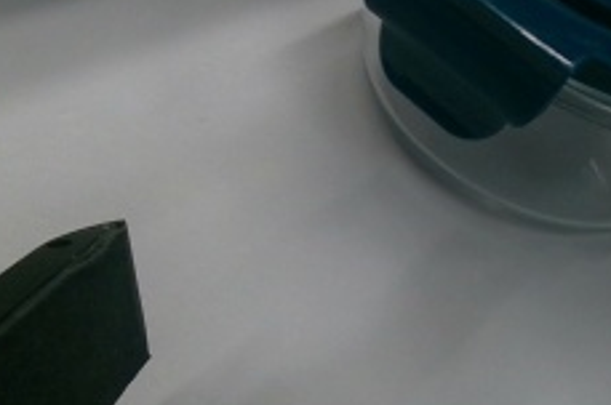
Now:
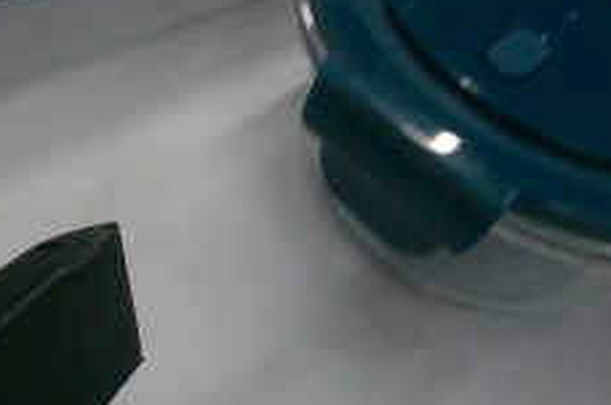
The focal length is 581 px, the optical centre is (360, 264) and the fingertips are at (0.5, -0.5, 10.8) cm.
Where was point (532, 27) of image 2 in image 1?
out of view
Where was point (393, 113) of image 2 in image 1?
out of view
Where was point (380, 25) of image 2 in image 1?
out of view
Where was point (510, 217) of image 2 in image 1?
[580, 87]
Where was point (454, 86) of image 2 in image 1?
out of view
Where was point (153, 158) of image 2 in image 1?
[210, 67]
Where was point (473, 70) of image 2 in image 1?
out of view
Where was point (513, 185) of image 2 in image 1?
[585, 50]
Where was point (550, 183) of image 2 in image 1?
out of view
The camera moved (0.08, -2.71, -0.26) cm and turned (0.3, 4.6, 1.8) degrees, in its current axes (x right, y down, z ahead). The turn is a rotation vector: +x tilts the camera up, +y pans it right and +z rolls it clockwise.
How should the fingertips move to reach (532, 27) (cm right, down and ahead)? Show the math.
In image 1: out of view, so can't triangulate
Estimated depth: about 15.0 cm
Right of the camera = (x - centre x) * depth / focal length = (532 - 360) * 15.0 / 581 = 4.4 cm
Down from the camera = (y - centre y) * depth / focal length = (27 - 264) * 15.0 / 581 = -6.1 cm
From the fingertips = (right, down, depth) - fingertips = (4.4, -6.1, 15.0) - (0.5, -0.5, 10.8) = (3.9, -5.6, 4.2) cm
Would closing now pinch that exact spot? no
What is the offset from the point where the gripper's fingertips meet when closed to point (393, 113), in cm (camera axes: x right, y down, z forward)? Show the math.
In image 1: out of view, so can't triangulate
Estimated depth: about 12.2 cm
Right of the camera = (x - centre x) * depth / focal length = (393 - 360) * 12.2 / 581 = 0.7 cm
Down from the camera = (y - centre y) * depth / focal length = (113 - 264) * 12.2 / 581 = -3.2 cm
From the fingertips = (right, down, depth) - fingertips = (0.7, -3.2, 12.2) - (0.5, -0.5, 10.8) = (0.2, -2.7, 1.4) cm
Would closing now pinch that exact spot? no
